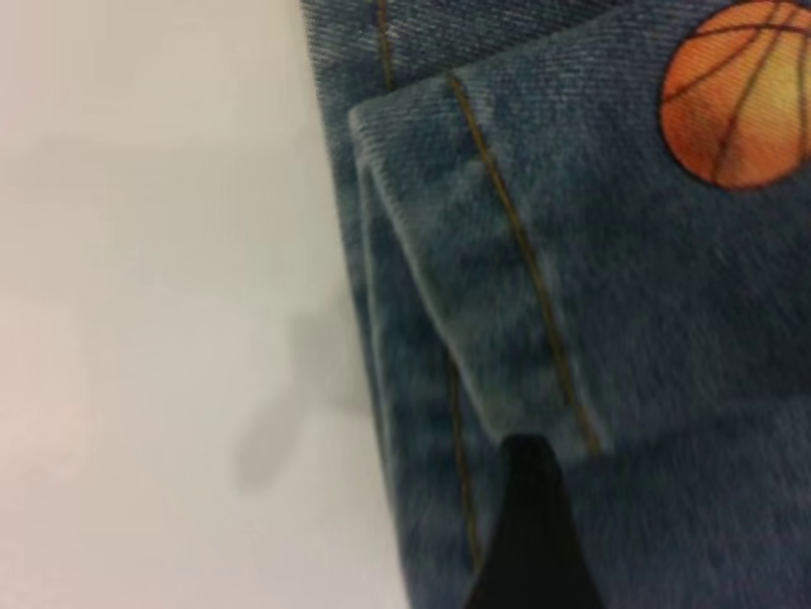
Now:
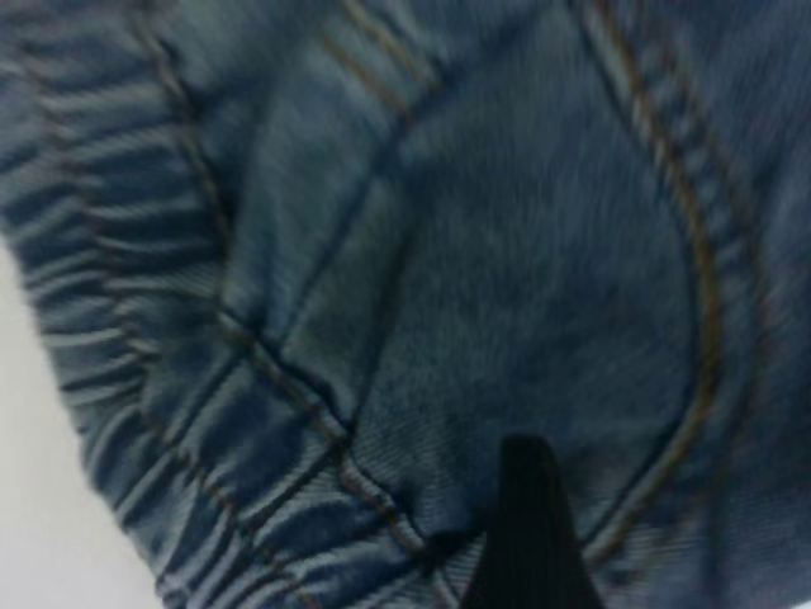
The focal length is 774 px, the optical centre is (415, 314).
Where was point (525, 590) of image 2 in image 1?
on the gripper
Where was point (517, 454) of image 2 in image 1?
on the gripper
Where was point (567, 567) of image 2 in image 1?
on the gripper
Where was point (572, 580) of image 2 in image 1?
on the gripper
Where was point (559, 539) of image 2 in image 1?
on the gripper
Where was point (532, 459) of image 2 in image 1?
on the gripper
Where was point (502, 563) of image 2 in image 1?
on the gripper
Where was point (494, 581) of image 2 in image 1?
on the gripper
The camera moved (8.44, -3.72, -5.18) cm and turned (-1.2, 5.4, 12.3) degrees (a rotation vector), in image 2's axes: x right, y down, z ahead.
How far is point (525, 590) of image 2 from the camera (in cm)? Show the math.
In image 1: it moves with the camera, so can't triangulate
Depth ≈ 8.4 cm
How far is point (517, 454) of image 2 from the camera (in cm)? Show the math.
In image 1: it moves with the camera, so can't triangulate
Depth ≈ 11.7 cm
